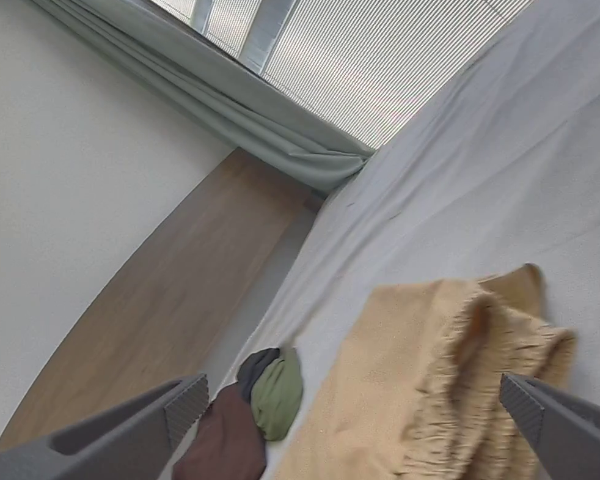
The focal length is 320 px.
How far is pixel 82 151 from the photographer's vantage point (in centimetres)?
114.1

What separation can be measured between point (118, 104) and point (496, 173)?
1.540 metres

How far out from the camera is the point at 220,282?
110.5 centimetres

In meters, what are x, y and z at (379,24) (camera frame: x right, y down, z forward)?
(0.245, -0.715, 0.890)

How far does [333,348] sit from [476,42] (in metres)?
1.002

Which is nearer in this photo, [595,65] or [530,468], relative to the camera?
[530,468]

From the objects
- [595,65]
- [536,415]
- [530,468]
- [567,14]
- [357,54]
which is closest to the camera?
[536,415]

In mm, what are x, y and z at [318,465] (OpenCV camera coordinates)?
(9, 180, 225)

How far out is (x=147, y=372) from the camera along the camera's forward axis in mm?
893

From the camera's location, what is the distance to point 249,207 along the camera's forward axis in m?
1.280

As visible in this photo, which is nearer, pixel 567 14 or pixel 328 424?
pixel 328 424

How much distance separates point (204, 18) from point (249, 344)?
50.33 inches

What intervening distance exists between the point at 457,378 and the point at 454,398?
1.1cm

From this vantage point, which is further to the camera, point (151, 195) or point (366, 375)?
point (151, 195)

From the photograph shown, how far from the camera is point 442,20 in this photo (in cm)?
80.1

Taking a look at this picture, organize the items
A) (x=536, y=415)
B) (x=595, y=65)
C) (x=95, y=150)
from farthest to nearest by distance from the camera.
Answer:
(x=95, y=150) > (x=595, y=65) > (x=536, y=415)

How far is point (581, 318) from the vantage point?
0.448ft

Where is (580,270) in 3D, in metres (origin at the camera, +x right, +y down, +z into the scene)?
(0.176, 0.023, 0.154)

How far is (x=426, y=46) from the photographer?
87.8 cm

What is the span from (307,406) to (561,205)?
1.278ft

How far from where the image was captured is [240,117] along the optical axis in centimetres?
123.1

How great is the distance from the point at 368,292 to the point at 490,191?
0.722ft

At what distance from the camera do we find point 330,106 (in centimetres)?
116.9
